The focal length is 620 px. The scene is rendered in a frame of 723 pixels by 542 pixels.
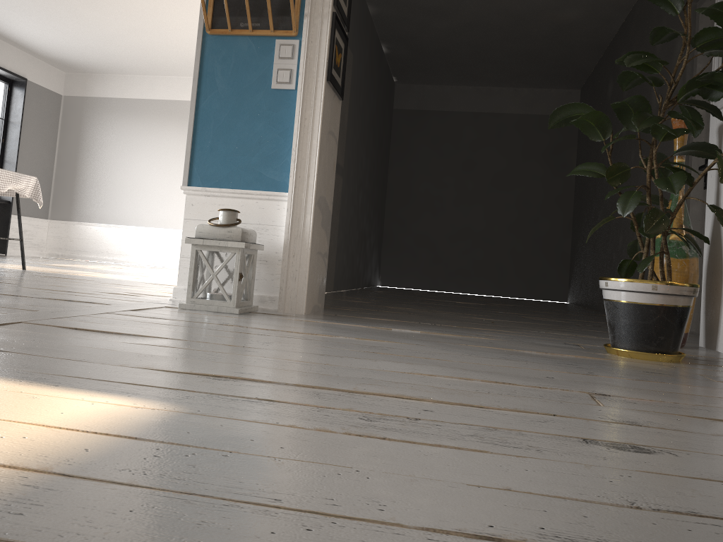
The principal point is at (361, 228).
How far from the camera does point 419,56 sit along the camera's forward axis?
7.98 m

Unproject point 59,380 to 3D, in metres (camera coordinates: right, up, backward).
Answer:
(-0.56, -0.28, -1.16)

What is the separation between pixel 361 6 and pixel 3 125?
6033 mm

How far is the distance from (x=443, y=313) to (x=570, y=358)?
1.82 meters

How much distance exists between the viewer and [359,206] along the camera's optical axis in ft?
22.7

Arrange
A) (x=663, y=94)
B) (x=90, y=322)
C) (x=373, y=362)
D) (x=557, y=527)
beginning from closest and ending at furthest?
1. (x=557, y=527)
2. (x=373, y=362)
3. (x=90, y=322)
4. (x=663, y=94)

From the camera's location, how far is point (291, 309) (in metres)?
3.06

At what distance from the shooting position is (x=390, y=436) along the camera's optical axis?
0.96 meters

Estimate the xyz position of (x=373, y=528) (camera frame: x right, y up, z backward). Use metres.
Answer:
(0.01, -0.30, -0.62)

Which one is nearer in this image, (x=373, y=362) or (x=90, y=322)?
(x=373, y=362)

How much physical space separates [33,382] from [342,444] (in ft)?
2.02

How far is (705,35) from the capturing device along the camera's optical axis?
235cm

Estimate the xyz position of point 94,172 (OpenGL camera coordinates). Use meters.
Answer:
(-4.24, 0.89, -9.93)

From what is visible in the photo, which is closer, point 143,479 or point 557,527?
point 557,527

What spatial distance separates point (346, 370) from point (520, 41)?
6.50 meters

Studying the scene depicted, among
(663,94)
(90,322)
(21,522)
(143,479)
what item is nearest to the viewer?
(21,522)

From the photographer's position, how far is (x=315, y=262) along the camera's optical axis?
321 centimetres

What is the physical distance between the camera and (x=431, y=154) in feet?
29.8

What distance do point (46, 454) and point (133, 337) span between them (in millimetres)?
1111

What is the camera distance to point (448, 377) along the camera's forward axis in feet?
5.09

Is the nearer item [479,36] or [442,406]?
[442,406]

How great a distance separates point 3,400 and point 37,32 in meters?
8.67

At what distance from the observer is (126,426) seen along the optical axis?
89cm
